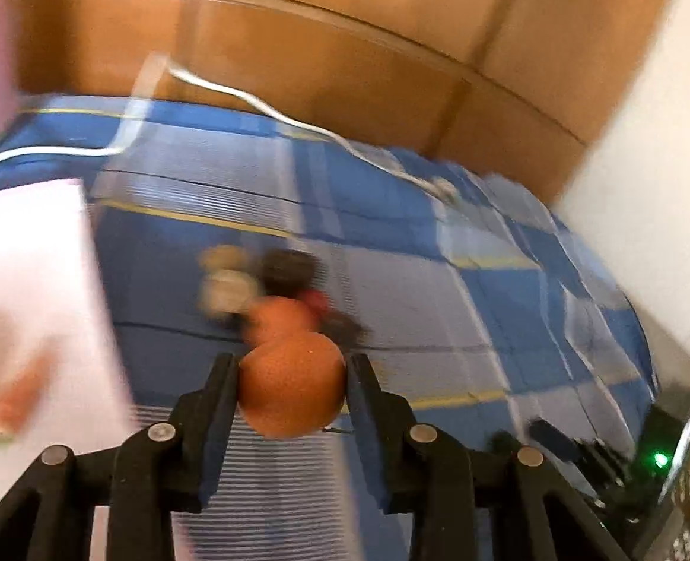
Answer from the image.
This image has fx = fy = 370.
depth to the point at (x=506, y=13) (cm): 38
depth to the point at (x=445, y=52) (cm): 43
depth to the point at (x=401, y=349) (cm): 28
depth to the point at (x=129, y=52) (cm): 32
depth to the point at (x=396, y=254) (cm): 35
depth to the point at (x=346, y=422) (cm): 22
